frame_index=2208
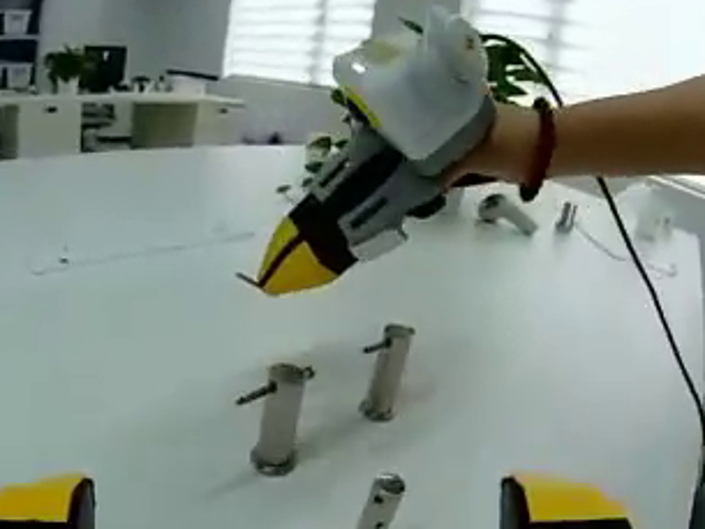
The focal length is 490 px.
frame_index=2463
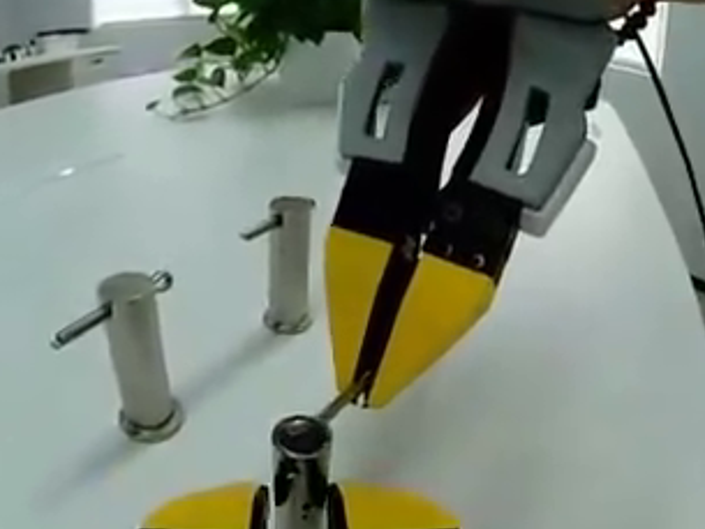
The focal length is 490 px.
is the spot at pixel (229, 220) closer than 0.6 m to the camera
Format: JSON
{"result": true}
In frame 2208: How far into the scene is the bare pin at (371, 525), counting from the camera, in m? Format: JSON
{"result_m": 0.19}
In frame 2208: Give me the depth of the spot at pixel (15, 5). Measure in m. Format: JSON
{"result_m": 3.47}
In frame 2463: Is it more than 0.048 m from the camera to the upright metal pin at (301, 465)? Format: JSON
{"result": true}
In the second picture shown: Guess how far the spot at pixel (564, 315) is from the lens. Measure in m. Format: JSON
{"result_m": 0.28}
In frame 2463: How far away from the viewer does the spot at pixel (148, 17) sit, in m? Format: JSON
{"result_m": 3.09}
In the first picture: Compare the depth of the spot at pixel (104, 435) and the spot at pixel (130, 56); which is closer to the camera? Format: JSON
{"result": "spot at pixel (104, 435)"}
